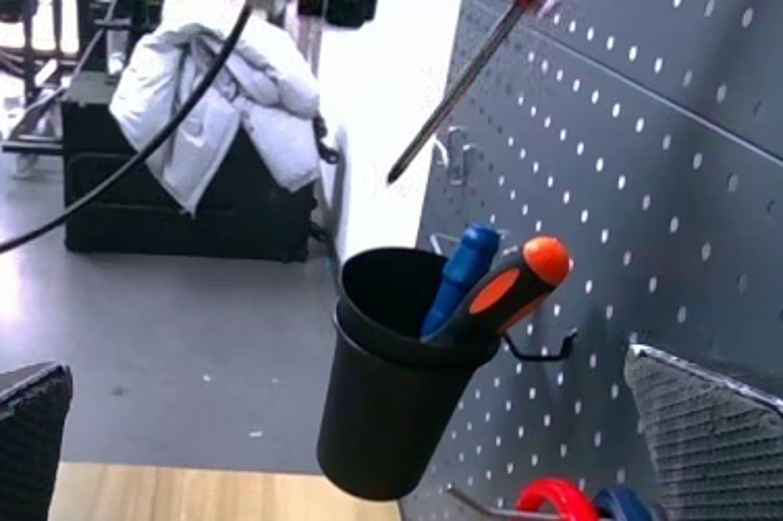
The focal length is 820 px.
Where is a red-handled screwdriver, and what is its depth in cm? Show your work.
Position in the image: (511, 289)
Edges: (456, 346), (560, 242)
Apparent size = √((560 - 456)² + (346 - 242)²) = 147 px
Actual size ≈ 6.4 cm
Depth = focal length × actual size / apparent size = 820 × 6.4 / 147 = 35.7 cm
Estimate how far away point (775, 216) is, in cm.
26.4
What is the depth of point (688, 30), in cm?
31.8
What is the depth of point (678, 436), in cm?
9.5
